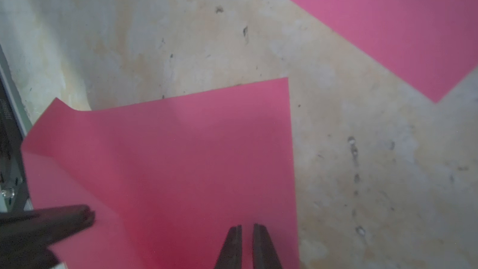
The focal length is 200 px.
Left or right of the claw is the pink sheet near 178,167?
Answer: Left
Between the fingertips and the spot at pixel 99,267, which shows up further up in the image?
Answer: The fingertips
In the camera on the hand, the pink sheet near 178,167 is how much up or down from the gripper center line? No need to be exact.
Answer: Up by 10mm
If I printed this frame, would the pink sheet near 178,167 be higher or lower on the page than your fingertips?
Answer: Higher
